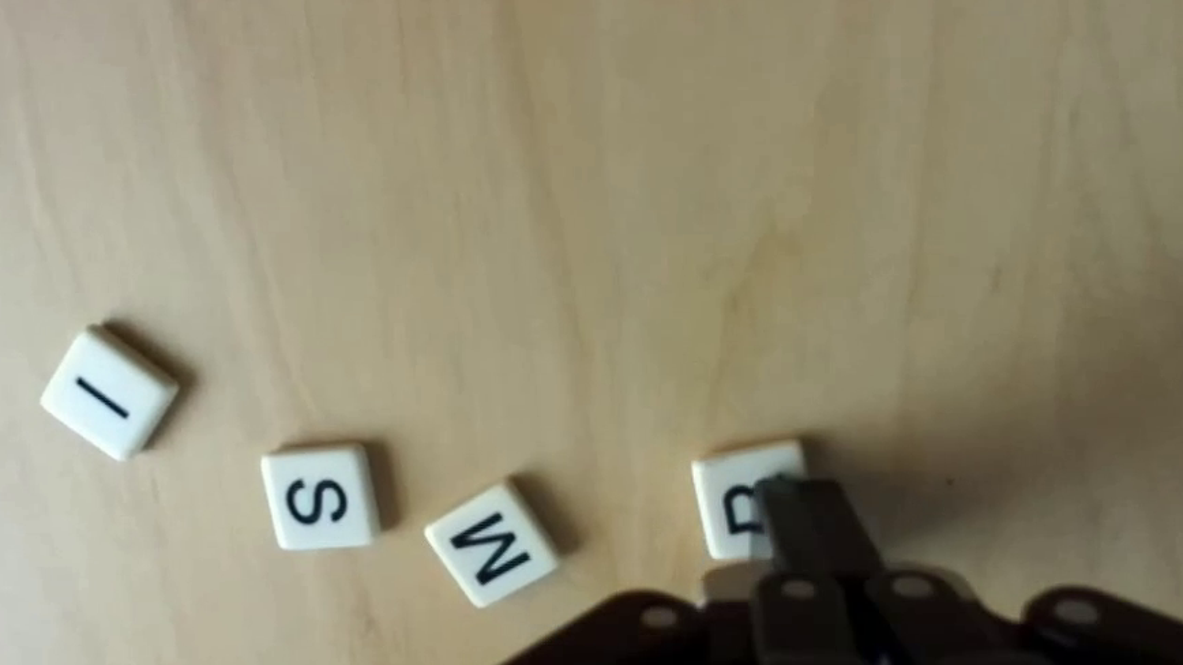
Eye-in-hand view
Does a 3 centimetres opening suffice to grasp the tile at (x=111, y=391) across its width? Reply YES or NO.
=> YES.
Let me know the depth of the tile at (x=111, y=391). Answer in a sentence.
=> Along the camera's viewing axis, the tile at (x=111, y=391) is 6.9 inches out.
